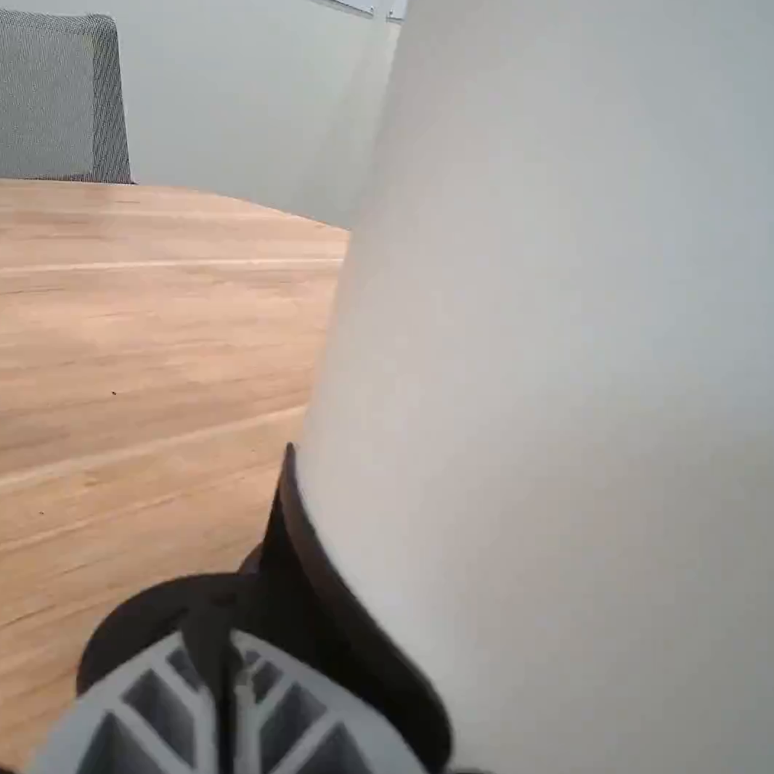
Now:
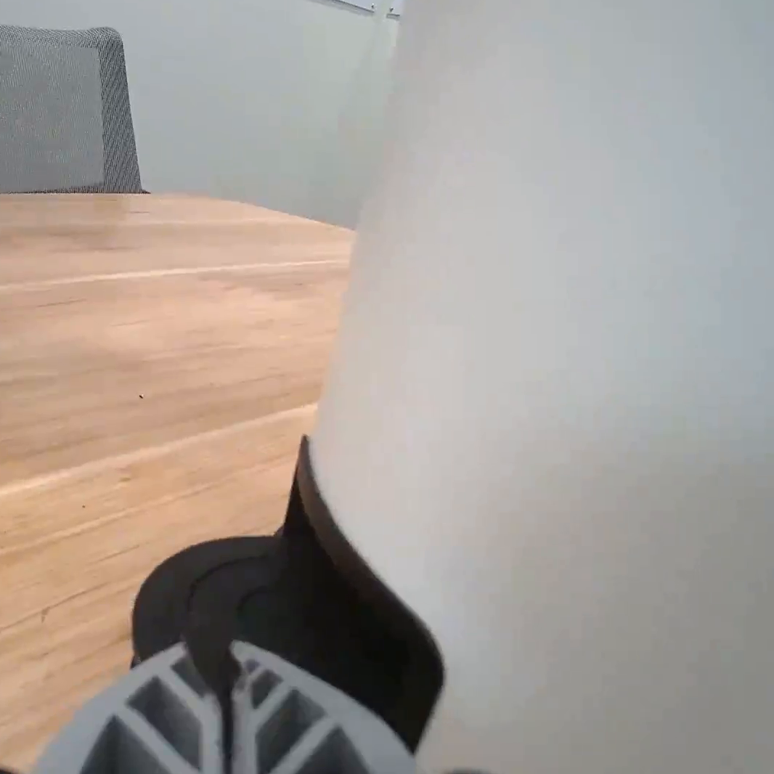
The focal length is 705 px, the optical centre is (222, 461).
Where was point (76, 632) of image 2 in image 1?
[20, 661]
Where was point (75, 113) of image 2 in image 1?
[66, 101]
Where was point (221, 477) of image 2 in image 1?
[196, 484]
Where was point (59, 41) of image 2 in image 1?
[51, 27]
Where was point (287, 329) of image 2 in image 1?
[275, 327]
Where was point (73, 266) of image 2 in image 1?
[53, 254]
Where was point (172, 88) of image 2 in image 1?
[167, 83]
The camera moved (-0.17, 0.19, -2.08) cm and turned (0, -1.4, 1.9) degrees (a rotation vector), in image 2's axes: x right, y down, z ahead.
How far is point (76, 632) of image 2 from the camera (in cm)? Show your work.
In image 1: (20, 661)
Lens distortion: small
With the camera's turn undone = (20, 661) rotated by (0, 1.4, -1.9) degrees = (45, 666)
Shift in y = 666 − 632 = 34 px
Pixels from centre = 666 − 461 = 205 px
Depth = (focal length × move down − pixels from centre × move ahead) / shift = (705 × 0.19 − 205 × (-2.08)) / 34 = (133.95 − (-426.4)) / 34 = 560.35 / 34 = 16.5 cm
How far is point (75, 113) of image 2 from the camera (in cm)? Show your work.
In image 1: (66, 101)
Lens distortion: too large to triangulate
Estimated depth ≈ 105.8 cm
